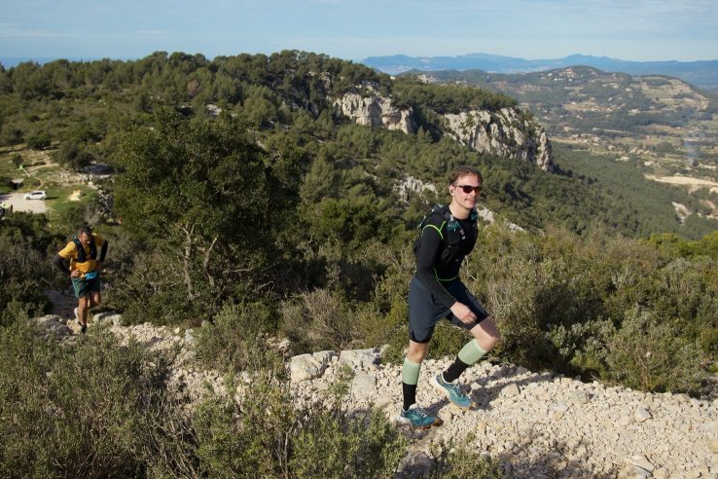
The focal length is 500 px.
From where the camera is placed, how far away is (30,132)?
3176 cm

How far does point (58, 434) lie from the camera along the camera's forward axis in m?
2.60

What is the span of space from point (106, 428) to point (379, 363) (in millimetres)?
2461

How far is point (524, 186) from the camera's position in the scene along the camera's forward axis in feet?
180

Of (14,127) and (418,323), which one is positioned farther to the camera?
(14,127)

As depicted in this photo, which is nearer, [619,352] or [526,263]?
[619,352]

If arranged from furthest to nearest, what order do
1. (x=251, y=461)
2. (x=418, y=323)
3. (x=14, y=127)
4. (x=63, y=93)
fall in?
(x=63, y=93)
(x=14, y=127)
(x=418, y=323)
(x=251, y=461)

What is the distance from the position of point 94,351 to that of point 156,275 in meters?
3.49

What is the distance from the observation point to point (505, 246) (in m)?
7.61

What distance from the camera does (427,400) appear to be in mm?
4144

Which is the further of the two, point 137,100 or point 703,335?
point 137,100

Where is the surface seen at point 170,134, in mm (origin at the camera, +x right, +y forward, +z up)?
(-2450, 6447, 1366)

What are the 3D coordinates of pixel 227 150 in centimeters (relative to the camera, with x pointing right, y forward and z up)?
(-178, 669, 120)

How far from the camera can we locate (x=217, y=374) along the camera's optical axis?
14.6 ft

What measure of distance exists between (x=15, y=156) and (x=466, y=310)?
33765mm

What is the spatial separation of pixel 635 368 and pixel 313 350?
302cm

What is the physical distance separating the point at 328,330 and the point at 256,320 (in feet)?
2.48

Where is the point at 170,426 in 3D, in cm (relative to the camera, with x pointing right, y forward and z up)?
(-100, 274, -98)

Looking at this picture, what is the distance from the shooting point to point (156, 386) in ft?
13.4

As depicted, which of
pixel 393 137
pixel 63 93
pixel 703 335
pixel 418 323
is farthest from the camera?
pixel 393 137

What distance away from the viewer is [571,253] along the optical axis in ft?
24.8

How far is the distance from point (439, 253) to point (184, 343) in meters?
3.25

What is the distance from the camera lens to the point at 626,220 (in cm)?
5398
